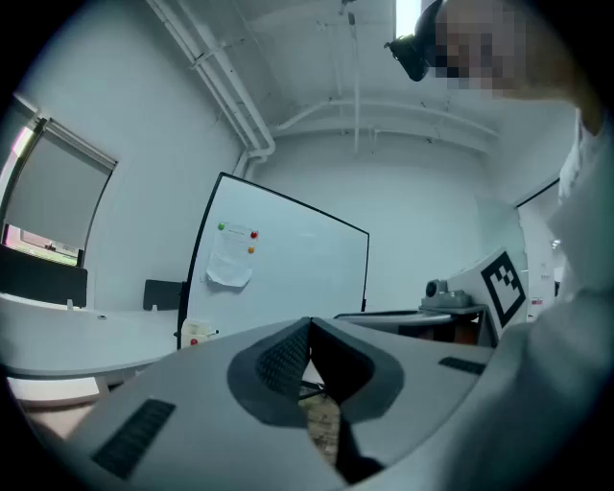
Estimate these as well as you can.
Input: What distance separates the box located at (196, 334) from the spot at pixel (191, 145)? Roughly is fine.
Output: 1.6 metres.
Input: closest to cam between the box located at (196, 334) and the spot at pixel (318, 116)?
Output: The box located at (196, 334).
Input: How far does the spot at pixel (379, 184) lie from the point of view of this shot? Roughly is fine.
Output: 1.6 metres.
Input: Not the pixel distance, the real one: how far is the spot at pixel (306, 133) from the spot at pixel (308, 178)? Roughly is fine.
Output: 1.0 metres.
Input: depth from camera for the spot at pixel (308, 178)
Roughly is fine.
Output: 1.9 metres.
Input: How far back from the lens is the spot at pixel (306, 133)? Roughly is fine.
Output: 2.1 metres.
Input: What is the distance between the camera and the spot at pixel (359, 191)? Roughly is fine.
Output: 1.7 metres.
